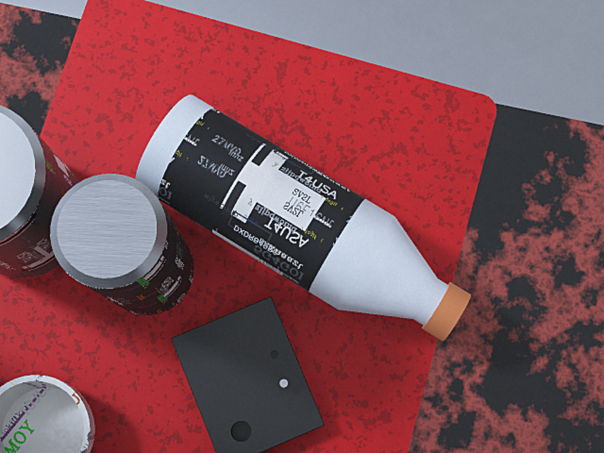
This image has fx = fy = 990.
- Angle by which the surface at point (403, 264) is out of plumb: 61 degrees
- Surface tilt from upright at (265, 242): 43 degrees
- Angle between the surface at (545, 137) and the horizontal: 0 degrees
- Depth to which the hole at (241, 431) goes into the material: 0.010 m
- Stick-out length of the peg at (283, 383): 0.008 m
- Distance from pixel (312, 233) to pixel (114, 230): 0.118 m
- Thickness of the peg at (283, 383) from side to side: 0.004 m
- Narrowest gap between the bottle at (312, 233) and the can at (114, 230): 0.008 m
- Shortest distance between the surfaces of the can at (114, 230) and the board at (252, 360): 0.016 m
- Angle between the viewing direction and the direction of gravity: 11 degrees
